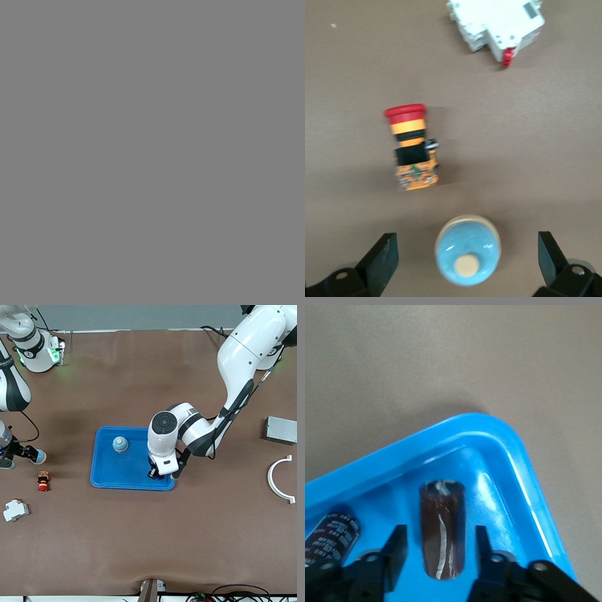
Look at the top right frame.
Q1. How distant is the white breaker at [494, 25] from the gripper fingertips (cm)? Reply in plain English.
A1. Distance from the fingertips to the white breaker at [494, 25]: 17.2 cm.

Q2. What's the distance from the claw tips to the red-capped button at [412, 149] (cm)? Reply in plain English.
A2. Distance from the fingertips to the red-capped button at [412, 149]: 9.4 cm.

